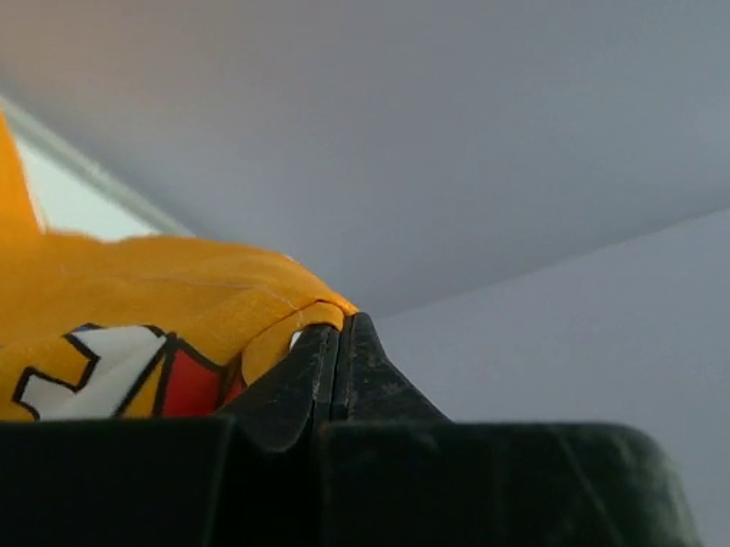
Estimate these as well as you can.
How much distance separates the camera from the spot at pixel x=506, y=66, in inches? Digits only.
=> 21.3
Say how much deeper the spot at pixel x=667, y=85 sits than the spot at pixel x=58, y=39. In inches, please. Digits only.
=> 6.1
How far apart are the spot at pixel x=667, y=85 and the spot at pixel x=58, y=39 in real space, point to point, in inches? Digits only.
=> 23.2
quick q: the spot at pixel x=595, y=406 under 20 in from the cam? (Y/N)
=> N
